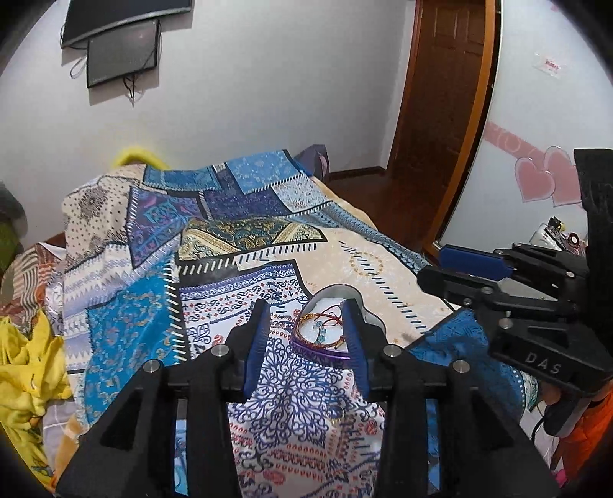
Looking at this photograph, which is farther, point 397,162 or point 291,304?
point 397,162

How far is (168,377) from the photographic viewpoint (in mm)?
62

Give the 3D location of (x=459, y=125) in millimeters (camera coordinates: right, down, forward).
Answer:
(1131, -905, 1303)

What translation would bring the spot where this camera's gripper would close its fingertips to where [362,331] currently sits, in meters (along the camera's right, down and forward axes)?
(0.023, 0.001, -0.039)

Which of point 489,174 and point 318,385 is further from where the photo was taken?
point 489,174

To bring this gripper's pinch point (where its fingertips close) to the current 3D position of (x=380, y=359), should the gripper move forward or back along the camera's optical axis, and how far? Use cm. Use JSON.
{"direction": "back", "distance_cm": 5.6}

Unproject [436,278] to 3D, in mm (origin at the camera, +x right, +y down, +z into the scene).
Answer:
(79, 19, 128)

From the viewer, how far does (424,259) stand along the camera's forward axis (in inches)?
16.22

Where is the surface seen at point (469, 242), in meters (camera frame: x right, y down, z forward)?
(0.881, -0.026, 1.062)

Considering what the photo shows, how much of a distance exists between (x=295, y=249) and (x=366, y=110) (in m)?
1.805

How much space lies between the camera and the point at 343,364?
0.224m

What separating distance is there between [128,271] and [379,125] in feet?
6.961

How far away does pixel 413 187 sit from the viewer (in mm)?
1911

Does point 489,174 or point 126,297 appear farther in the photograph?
point 489,174

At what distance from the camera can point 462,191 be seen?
1023mm

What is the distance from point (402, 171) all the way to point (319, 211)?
5.642 ft

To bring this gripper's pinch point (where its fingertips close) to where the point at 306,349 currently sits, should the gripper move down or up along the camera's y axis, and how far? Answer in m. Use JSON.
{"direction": "down", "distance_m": 0.073}

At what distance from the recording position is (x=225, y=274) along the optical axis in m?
0.304

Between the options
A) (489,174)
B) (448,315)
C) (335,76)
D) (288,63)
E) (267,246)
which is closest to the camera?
(448,315)

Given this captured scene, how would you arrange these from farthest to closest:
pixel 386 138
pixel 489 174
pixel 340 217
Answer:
pixel 386 138 → pixel 489 174 → pixel 340 217

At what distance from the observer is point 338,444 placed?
160 mm

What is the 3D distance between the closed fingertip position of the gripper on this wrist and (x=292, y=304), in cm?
17.9

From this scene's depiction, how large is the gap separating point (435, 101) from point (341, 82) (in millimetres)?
776

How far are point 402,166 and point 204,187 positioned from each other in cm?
184.2

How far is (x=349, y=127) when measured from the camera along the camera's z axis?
1.706 meters

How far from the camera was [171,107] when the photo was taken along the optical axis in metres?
0.960

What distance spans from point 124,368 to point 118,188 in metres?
0.455
